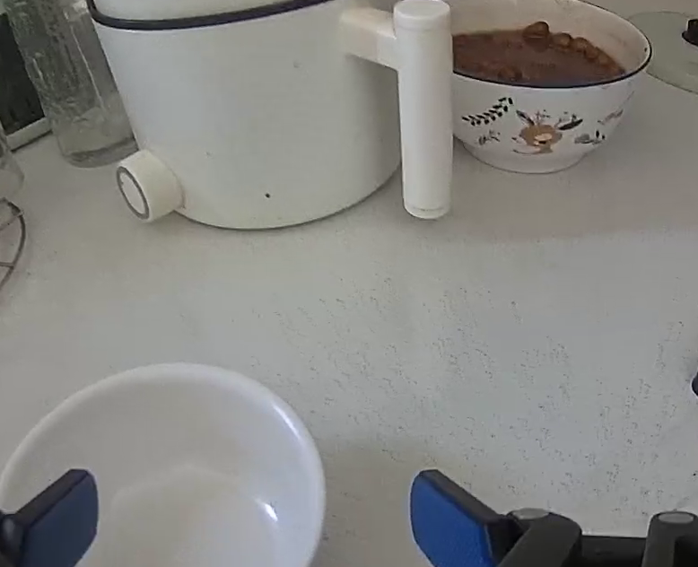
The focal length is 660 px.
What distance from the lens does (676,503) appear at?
0.23 meters

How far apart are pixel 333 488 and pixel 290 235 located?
0.16 m

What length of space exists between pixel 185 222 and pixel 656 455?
28.6cm

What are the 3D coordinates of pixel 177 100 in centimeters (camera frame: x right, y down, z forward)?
(-8.3, -9.2, 31.2)

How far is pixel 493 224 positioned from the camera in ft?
1.18

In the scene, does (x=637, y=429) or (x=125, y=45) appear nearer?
(x=637, y=429)

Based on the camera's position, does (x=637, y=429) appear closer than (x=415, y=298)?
Yes

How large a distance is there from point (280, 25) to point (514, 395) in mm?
193

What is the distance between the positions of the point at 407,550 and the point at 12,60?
0.44 m

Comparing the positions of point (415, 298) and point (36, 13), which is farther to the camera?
point (36, 13)

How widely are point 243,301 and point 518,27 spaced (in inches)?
10.87

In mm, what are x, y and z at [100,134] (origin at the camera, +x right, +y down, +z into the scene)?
(-170, -106, 430)

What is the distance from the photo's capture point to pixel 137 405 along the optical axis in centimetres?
24.2

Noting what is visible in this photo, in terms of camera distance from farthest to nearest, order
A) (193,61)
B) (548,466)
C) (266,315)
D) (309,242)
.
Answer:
(309,242), (266,315), (193,61), (548,466)

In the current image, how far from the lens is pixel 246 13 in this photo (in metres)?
0.28

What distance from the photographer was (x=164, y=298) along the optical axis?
34.1 centimetres

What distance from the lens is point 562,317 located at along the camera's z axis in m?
0.31

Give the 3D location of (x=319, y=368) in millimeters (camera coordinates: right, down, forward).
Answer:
(-13, 38, 299)

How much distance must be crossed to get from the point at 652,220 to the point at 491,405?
6.53 inches

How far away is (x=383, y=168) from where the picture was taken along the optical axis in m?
0.38

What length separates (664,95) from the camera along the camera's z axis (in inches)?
18.08

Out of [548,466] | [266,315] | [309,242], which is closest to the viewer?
[548,466]

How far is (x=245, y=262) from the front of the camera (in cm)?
35.4
